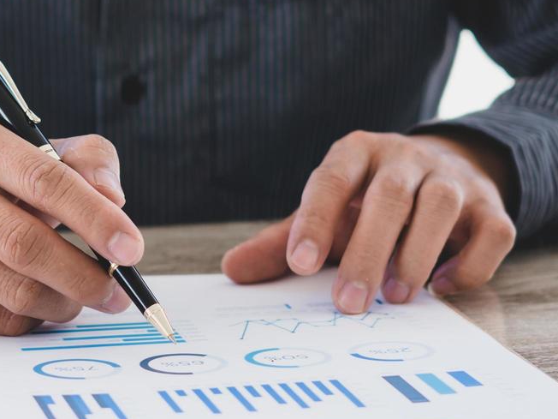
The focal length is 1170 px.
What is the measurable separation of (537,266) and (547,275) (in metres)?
0.03

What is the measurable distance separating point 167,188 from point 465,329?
60cm

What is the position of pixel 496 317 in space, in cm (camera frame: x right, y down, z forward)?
(15, 8, 84)

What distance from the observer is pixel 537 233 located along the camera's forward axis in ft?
3.58

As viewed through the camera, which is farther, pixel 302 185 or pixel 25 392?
pixel 302 185

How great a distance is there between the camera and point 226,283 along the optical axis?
2.89 feet

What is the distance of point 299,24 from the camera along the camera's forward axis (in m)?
1.32

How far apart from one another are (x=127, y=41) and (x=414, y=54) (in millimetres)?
362

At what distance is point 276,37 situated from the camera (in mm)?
1310

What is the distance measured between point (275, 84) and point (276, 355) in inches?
26.0

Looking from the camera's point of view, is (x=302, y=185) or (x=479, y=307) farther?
(x=302, y=185)

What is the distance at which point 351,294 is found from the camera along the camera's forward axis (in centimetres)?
81

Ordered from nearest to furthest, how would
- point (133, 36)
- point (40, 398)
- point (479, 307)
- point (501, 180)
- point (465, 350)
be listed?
point (40, 398) → point (465, 350) → point (479, 307) → point (501, 180) → point (133, 36)

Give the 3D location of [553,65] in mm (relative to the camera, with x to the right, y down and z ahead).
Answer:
(316, -167, 1397)

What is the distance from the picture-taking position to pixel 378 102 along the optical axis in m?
1.40

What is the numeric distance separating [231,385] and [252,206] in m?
0.73

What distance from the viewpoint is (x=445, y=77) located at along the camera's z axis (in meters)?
1.55

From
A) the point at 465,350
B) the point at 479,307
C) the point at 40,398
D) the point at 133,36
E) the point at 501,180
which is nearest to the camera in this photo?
the point at 40,398

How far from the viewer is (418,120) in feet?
4.93

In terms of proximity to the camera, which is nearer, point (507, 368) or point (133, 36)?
point (507, 368)

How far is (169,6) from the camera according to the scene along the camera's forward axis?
49.6 inches

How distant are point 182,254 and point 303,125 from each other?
1.34 feet

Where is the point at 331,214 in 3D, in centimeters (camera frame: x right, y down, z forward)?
(4, 0, 88)
